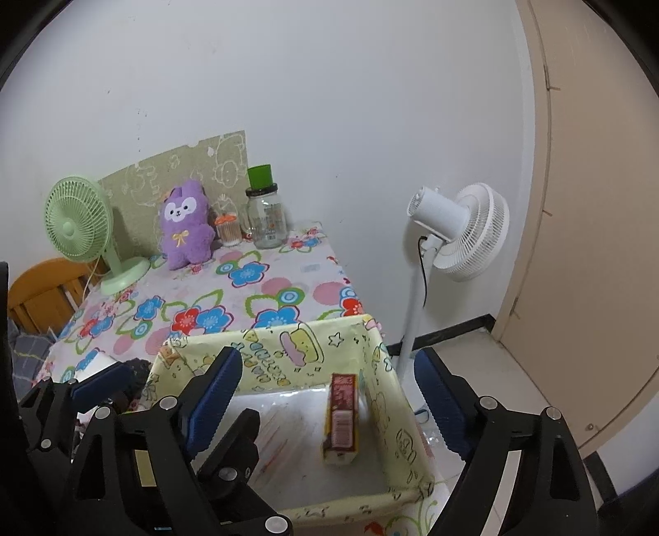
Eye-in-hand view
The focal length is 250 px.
Question: From the viewpoint of this shot, is pixel x=259, y=83 under 34 centimeters away? Write 1 for yes and 0 for no.
Answer: 0

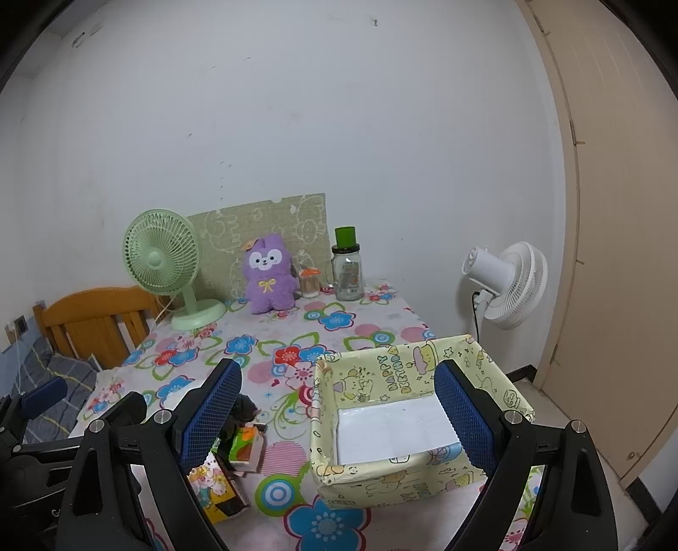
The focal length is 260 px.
Question: From the viewpoint of this shot, is pixel x=518, y=313 under 100 centimeters away? Write 1 for yes and 0 for no.
Answer: 1

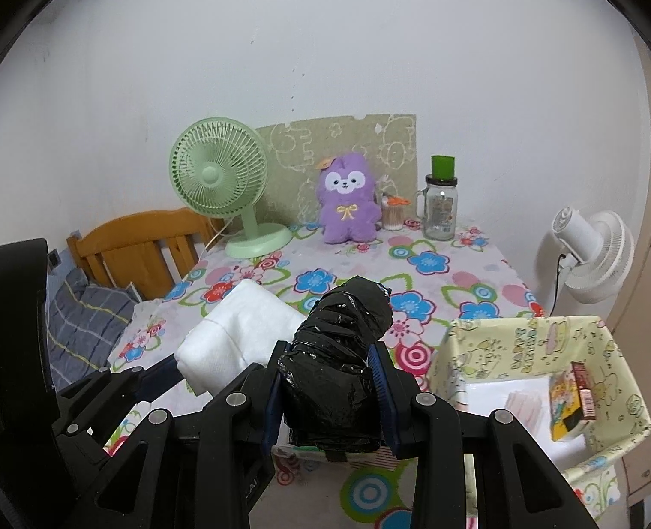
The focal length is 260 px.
Question: From the viewpoint of this shot, is pixel x=409, y=416 under 16 centimeters away? Write 1 for yes and 0 for no.
Answer: 1

